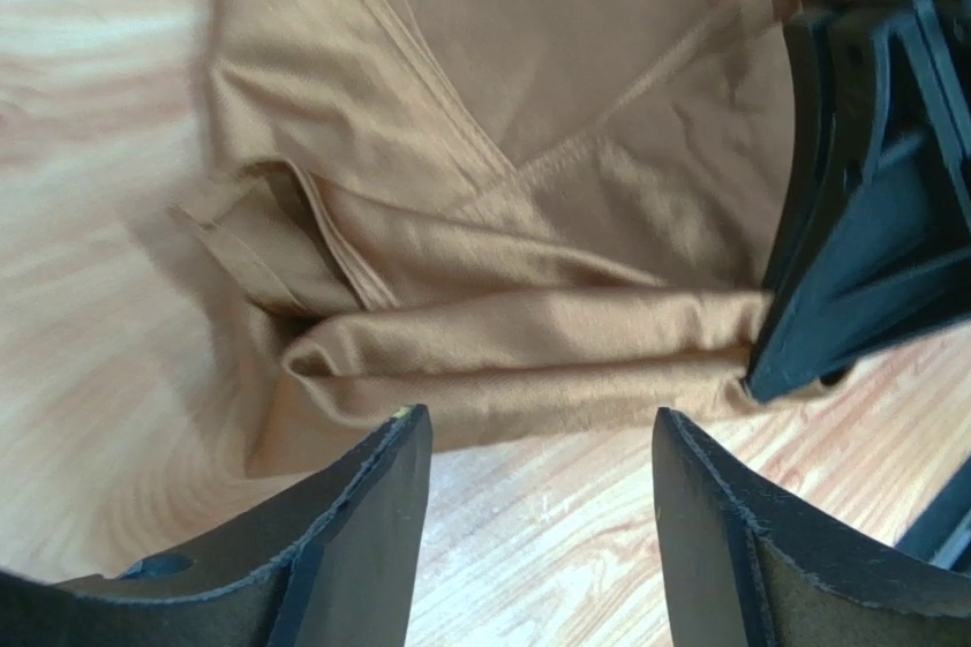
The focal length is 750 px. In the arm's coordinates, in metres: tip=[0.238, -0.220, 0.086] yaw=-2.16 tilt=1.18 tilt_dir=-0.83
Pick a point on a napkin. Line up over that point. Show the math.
Napkin: at (524, 207)
Going straight down, the gripper lands at: (405, 455)
Gap right in the image ~ 0.035 m
Gap up in the image ~ 0.084 m
Image right, in the arm's axes = (cos(yaw), sin(yaw)) = (cos(-2.16), sin(-2.16)) = (-0.556, -0.831)
Image up, in the arm's axes = (-sin(yaw), cos(yaw)) = (0.831, -0.556)
Move = gap right * image right + gap up * image up = 0.035 * (-0.556, -0.831) + 0.084 * (0.831, -0.556) = (0.050, -0.076) m
Target = tip + move = (0.238, -0.220) + (0.050, -0.076) = (0.288, -0.296) m
Distance to move = sqrt(0.050**2 + (-0.076)**2) = 0.091 m
Lined up before moving (within 0.02 m)? 0.091 >= 0.02, so no
